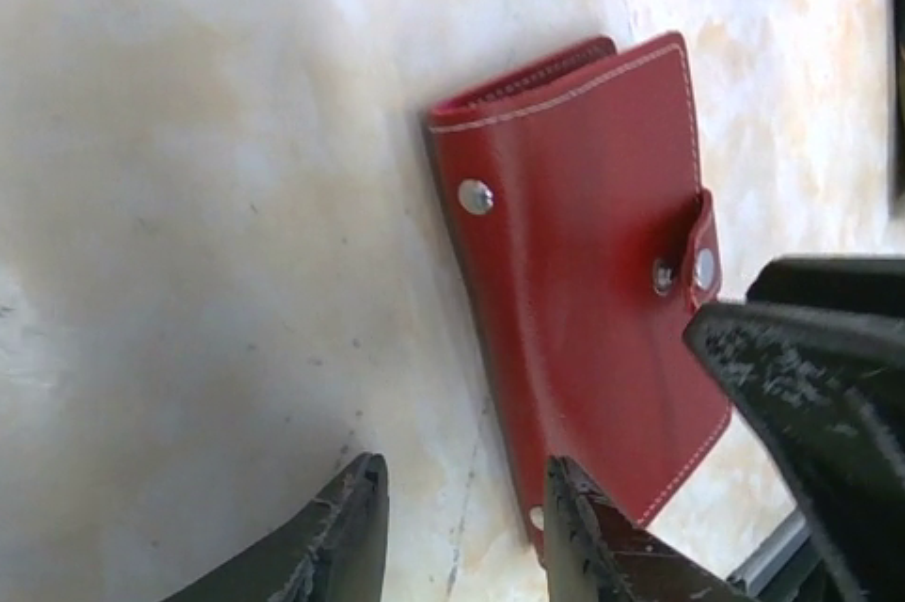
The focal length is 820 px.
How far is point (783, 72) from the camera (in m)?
0.277
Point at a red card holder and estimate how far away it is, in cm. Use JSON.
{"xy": [576, 200], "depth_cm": 16.3}
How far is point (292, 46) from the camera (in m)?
0.132
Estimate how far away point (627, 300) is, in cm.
18.1
